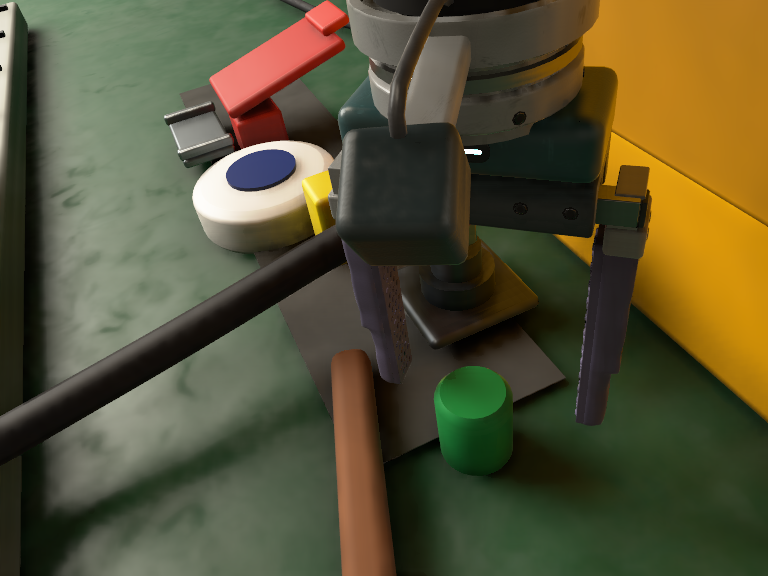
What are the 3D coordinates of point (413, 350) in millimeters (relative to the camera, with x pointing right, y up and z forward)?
(17, -36, 361)

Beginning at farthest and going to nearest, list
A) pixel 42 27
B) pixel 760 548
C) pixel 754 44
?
pixel 42 27 > pixel 760 548 > pixel 754 44

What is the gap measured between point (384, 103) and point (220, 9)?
0.81 metres

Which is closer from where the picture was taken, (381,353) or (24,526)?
(381,353)

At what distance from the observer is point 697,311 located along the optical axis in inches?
12.16

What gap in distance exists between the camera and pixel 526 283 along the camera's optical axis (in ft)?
1.29

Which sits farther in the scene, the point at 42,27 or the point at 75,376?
the point at 42,27

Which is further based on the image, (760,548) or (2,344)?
(2,344)

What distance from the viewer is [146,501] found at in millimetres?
317

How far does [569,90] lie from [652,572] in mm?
200

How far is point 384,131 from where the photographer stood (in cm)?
12.5

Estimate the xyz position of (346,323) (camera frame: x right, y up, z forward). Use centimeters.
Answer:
(-2.3, -2.2, 38.5)

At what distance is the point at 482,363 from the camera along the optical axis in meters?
0.35

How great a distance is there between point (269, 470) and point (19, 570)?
4.78 inches

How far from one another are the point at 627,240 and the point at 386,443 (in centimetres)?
16.9

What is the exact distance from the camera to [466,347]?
357mm

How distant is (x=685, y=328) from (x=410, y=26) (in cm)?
23.9

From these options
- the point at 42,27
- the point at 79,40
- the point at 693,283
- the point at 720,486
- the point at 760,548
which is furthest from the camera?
the point at 42,27

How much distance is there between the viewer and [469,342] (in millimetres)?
360

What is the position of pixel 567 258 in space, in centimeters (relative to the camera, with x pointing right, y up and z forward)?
(11.8, 1.9, 40.6)

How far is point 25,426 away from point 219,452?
0.09m

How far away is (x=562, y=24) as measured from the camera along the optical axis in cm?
15.5

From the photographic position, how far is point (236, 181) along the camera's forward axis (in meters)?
0.46
